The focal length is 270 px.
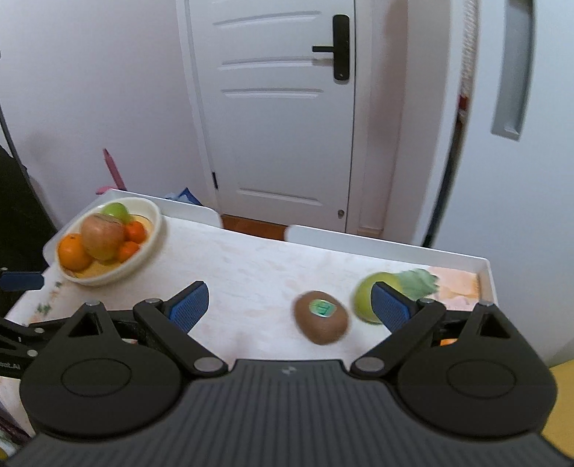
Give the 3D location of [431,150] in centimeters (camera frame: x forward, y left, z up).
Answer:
(32.8, -19.9, 11.1)

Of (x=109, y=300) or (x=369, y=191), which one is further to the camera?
(x=369, y=191)

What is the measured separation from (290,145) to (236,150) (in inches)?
11.81

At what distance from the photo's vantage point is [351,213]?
1.384 m

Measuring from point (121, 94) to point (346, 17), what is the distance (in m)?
0.928

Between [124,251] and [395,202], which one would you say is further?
[395,202]

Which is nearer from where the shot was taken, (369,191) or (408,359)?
(408,359)

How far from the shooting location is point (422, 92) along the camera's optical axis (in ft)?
1.379

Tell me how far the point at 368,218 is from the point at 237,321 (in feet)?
3.903

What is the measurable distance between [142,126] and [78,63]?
17.13 inches

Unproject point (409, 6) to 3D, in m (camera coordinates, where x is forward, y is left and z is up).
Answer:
(0.524, -0.355, 0.647)

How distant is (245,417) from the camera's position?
4.2cm

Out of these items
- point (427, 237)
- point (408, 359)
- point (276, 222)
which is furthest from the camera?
point (276, 222)

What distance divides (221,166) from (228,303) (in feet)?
4.172

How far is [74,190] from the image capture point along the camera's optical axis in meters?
0.765

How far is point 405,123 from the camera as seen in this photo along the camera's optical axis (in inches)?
29.91

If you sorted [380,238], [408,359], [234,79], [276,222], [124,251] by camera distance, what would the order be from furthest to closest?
[276,222], [380,238], [234,79], [124,251], [408,359]

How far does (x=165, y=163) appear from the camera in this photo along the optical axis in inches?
47.94

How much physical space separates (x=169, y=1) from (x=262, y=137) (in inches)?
34.05

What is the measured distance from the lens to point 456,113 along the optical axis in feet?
0.882

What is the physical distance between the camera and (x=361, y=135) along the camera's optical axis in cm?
109.7

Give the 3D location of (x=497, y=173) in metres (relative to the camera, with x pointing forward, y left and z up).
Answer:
(0.282, -0.283, 0.076)

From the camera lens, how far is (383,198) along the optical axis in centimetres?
126.6
